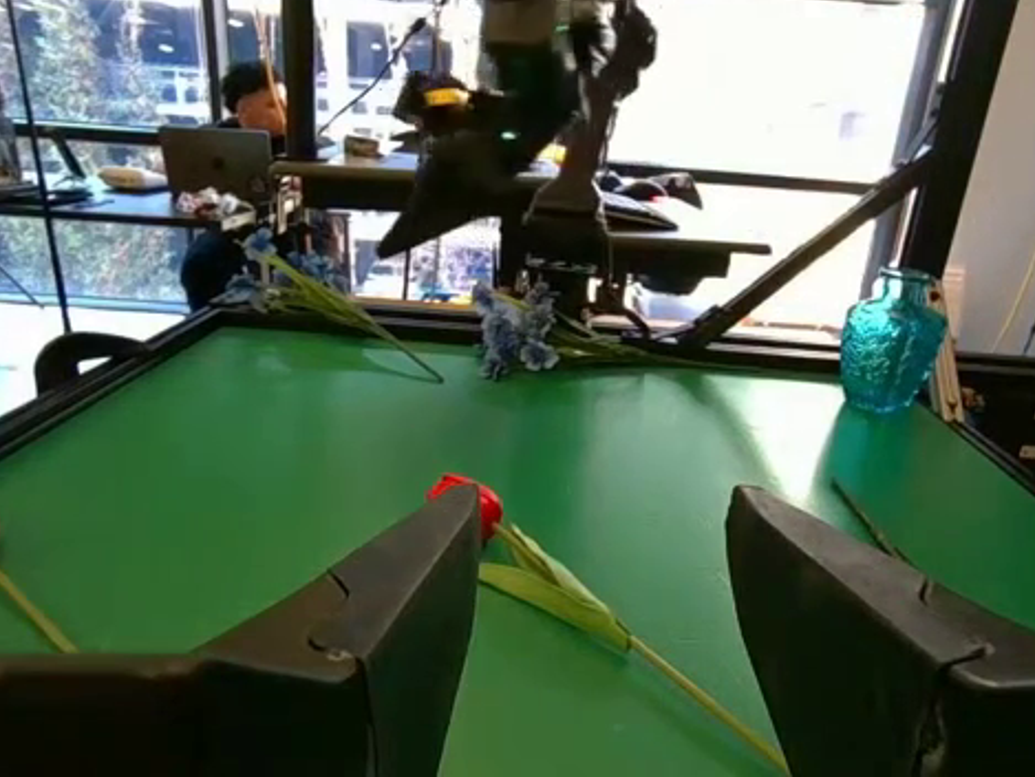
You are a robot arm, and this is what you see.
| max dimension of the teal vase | 133 millimeters. |
